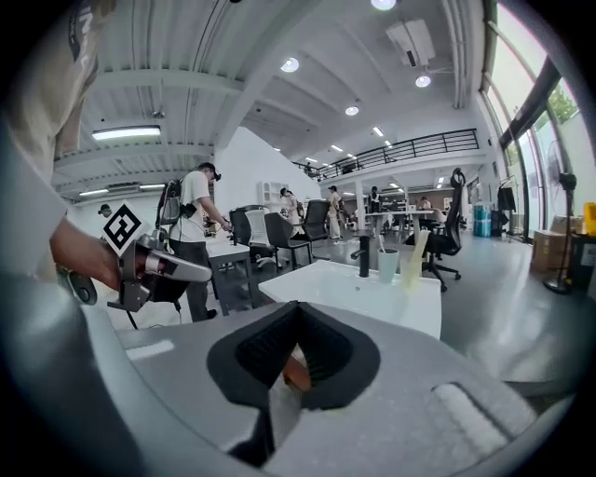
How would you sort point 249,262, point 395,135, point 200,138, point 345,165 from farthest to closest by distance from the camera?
point 345,165 → point 395,135 → point 200,138 → point 249,262

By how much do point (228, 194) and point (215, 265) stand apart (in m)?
2.182

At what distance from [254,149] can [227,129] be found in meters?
1.773

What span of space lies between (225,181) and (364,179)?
16.593 ft

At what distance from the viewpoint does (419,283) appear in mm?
393

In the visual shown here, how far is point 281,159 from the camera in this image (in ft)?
13.541

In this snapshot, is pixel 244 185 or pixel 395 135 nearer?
pixel 244 185

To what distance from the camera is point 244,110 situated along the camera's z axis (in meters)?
1.466

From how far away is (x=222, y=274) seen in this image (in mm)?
1498

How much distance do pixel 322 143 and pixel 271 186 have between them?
4083 millimetres

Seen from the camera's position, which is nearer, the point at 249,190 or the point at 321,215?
the point at 321,215

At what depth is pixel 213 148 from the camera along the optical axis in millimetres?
2518

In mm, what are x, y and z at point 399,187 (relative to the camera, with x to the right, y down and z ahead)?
(4303, -1983, 5123)

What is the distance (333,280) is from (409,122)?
662.2 centimetres

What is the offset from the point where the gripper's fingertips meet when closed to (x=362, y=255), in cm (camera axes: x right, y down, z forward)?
(26.6, 3.4, 42.8)

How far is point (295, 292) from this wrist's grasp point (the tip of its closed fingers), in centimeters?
40.4

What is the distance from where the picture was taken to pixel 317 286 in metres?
0.514

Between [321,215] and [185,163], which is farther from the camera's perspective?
[185,163]

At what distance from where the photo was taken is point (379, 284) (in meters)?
0.464

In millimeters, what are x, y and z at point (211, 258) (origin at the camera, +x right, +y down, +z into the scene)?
(-761, 215, 1116)

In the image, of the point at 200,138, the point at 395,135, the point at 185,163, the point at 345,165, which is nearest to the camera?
the point at 200,138

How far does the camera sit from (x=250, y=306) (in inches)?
57.04

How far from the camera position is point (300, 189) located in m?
4.636

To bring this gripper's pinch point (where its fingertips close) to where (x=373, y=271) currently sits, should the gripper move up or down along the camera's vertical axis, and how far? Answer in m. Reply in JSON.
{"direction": "down", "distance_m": 0.109}

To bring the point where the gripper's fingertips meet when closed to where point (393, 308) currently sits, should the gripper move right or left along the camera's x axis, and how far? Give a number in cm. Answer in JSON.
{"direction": "right", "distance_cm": 26.8}

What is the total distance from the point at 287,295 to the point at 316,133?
24.551ft

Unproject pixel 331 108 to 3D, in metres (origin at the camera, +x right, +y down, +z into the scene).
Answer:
(1.383, -5.179, 4.590)
